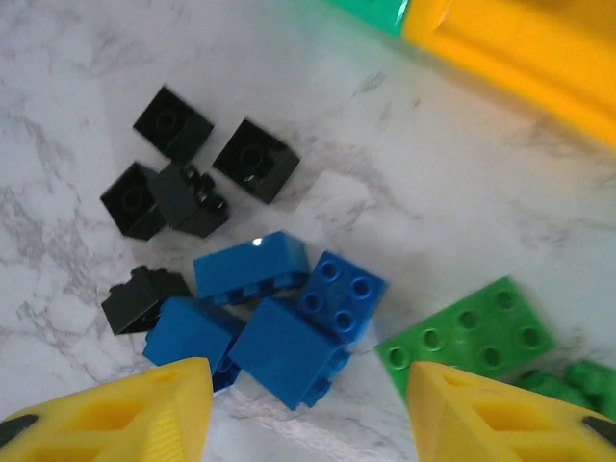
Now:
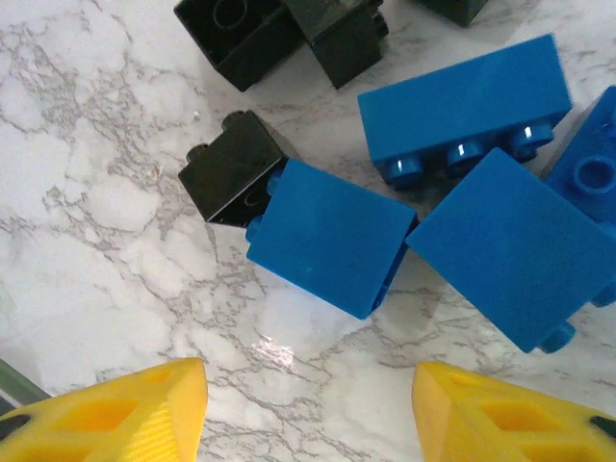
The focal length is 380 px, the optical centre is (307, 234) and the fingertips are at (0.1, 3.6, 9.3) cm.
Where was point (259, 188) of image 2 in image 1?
[152, 311]
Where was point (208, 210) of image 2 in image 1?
[118, 327]
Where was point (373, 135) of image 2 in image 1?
[202, 283]
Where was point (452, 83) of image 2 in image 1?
[239, 255]
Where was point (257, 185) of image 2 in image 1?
[150, 310]
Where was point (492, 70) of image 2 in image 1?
[257, 250]
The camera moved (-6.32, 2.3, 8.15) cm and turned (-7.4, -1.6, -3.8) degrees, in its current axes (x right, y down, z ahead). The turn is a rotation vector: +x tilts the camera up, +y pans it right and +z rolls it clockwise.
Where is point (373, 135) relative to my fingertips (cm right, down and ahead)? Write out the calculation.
Same point in image 1: (202, 283)
Lens distortion: small
Without the rotation = (202, 283) rotated by (7.4, 1.6, 3.8) degrees = (213, 227)
Shift in x = 213 - 373 = -160 px
Pixels from centre = 213 - 307 = -94 px
Depth = (focal length * move right - pixels from centre * move ahead) / shift = (380 * (-6.32) - (-94) * 8.15) / (-160) = (-2401.6 - (-766.1)) / (-160) = -1635.5 / (-160) = 10.2 cm
Right of the camera = (x - centre x) * depth / focal length = (373 - 307) * 10.2 / 380 = 1.8 cm
Down from the camera = (y - centre y) * depth / focal length = (135 - 234) * 10.2 / 380 = -2.7 cm
From the fingertips = (right, down, depth) - fingertips = (1.8, -2.7, 10.2) - (0.1, 3.6, 9.3) = (1.7, -6.3, 0.9) cm
Between the fingers? no
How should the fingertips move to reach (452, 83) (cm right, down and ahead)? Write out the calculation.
Same point in image 1: (239, 255)
Lens distortion: small
Without the rotation = (239, 255) rotated by (7.4, 1.6, 3.8) degrees = (250, 202)
Shift in x = 250 - 452 = -202 px
Pixels from centre = 250 - 307 = -57 px
Depth = (focal length * move right - pixels from centre * move ahead) / shift = (380 * (-6.32) - (-57) * 8.15) / (-202) = (-2401.6 - (-464.55)) / (-202) = -1937.05 / (-202) = 9.6 cm
Right of the camera = (x - centre x) * depth / focal length = (452 - 307) * 9.6 / 380 = 3.7 cm
Down from the camera = (y - centre y) * depth / focal length = (83 - 234) * 9.6 / 380 = -3.8 cm
From the fingertips = (right, down, depth) - fingertips = (3.7, -3.8, 9.6) - (0.1, 3.6, 9.3) = (3.6, -7.4, 0.3) cm
Between the fingers? no
